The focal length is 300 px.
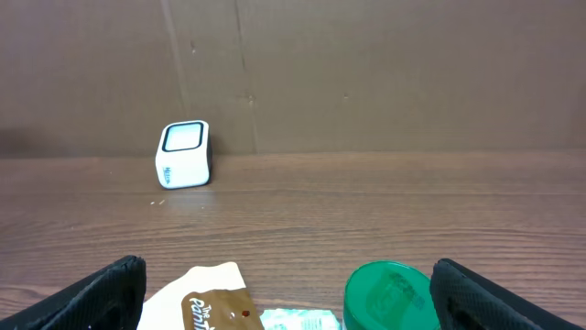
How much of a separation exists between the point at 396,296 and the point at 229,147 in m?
0.521

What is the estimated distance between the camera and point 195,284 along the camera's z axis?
0.955 feet

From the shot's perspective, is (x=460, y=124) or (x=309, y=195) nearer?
(x=309, y=195)

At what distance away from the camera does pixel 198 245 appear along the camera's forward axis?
1.287ft

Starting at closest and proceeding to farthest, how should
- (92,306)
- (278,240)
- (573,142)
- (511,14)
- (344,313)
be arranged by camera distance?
(92,306)
(344,313)
(278,240)
(511,14)
(573,142)

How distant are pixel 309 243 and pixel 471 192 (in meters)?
0.268

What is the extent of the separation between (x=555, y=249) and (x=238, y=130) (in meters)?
0.537

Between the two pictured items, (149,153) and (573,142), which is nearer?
(573,142)

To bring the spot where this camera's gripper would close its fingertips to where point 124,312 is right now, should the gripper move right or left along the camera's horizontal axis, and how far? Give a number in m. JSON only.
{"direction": "left", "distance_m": 0.047}

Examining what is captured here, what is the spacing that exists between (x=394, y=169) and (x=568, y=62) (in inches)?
12.99

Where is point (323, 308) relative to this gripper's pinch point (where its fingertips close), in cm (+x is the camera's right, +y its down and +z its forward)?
(3.3, 10.7, 19.6)

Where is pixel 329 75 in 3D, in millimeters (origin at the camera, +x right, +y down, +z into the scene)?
(73, -165, 557)

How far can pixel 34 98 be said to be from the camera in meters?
0.679

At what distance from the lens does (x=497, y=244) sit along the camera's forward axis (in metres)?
0.348

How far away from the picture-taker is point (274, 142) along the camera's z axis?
0.637 meters

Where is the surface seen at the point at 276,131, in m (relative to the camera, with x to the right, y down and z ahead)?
(-0.030, -0.067, 0.624)

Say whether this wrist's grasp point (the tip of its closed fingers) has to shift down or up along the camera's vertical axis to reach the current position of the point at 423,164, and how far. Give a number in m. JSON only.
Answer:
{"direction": "up", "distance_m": 0.033}

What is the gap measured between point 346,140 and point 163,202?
0.365 m

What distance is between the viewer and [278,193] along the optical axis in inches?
19.33

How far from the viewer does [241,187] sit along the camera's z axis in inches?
20.52

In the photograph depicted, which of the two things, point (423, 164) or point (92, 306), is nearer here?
point (92, 306)

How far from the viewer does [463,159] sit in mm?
547

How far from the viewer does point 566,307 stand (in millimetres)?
271

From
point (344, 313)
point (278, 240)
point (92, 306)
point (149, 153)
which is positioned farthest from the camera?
point (149, 153)

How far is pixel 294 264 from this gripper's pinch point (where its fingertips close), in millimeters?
266

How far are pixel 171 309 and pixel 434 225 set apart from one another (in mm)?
324

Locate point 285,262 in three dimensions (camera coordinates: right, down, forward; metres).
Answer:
(-0.006, 0.116, 0.350)
